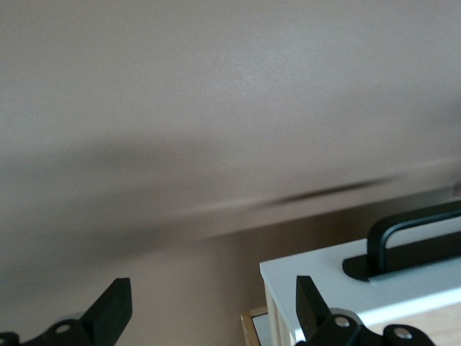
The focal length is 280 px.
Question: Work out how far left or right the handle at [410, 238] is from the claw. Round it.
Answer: For the handle at [410, 238]: 6 inches to the right.

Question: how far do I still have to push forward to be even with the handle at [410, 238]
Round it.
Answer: Approx. 3 inches.

